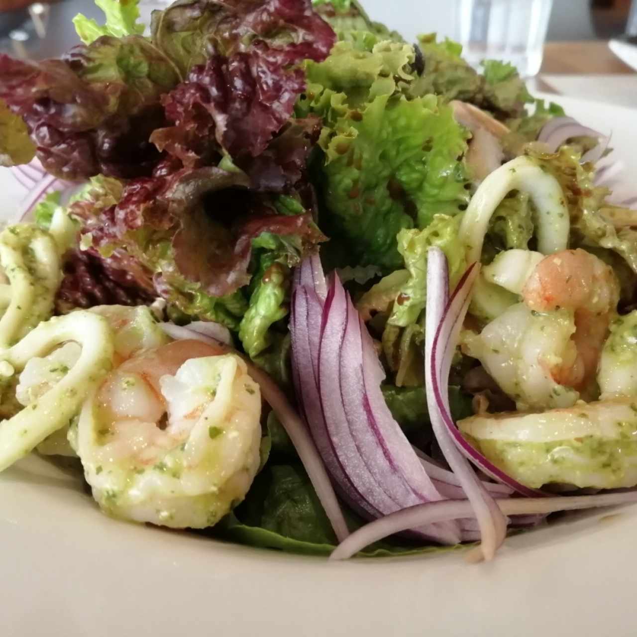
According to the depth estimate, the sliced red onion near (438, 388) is 204 mm from the camera.
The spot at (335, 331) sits 209 mm from the camera.
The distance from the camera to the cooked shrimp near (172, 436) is 189 mm.
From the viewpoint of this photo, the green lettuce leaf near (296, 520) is 206 mm away.
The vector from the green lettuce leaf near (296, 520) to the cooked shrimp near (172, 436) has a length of 34 mm.
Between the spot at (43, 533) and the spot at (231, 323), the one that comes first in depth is the spot at (43, 533).
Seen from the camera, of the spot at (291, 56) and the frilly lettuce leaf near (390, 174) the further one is the frilly lettuce leaf near (390, 174).
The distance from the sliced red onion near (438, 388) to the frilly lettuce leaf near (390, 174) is 53 mm.
